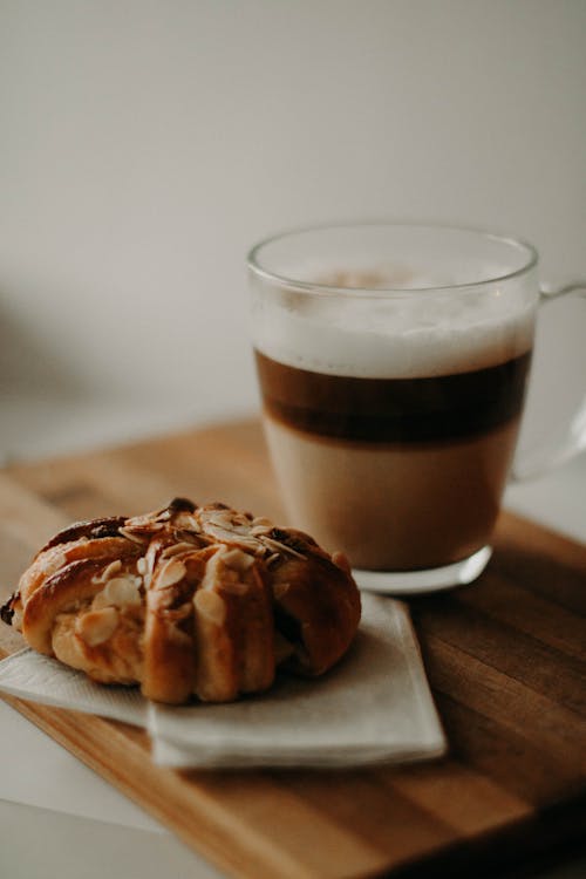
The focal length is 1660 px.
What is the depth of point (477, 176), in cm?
64.1
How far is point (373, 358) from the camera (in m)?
0.47
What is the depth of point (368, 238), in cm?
54.4
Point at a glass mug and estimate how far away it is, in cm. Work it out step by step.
Position in the image: (393, 388)
Edges: (379, 223), (407, 592)
Apparent size = sqrt((407 - 379)^2 + (592 - 223)^2) = 370 px
Physical size: about 10.9 cm
Distance from the camera = focal length * physical size / apparent size = 1660 * 10.9 / 370 = 48.9 cm
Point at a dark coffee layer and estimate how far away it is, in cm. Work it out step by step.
Position in the image: (394, 402)
Edges: (265, 402), (520, 402)
Apparent size = 520 - 265 = 255 px
Physical size: about 7.4 cm
Distance from the camera = focal length * physical size / apparent size = 1660 * 7.4 / 255 = 48.2 cm
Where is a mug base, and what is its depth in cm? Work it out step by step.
Position in the image: (424, 577)
Edges: (358, 586), (485, 566)
Apparent size = sqrt((485 - 358)^2 + (586 - 566)^2) = 129 px
Physical size: about 3.9 cm
Distance from the camera = focal length * physical size / apparent size = 1660 * 3.9 / 129 = 50.2 cm
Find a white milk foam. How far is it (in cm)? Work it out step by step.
Position in the image: (394, 335)
Edges: (253, 338), (532, 331)
Apparent size = sqrt((532 - 253)^2 + (338 - 331)^2) = 279 px
Physical size: about 7.9 cm
Distance from the camera = focal length * physical size / apparent size = 1660 * 7.9 / 279 = 47.0 cm
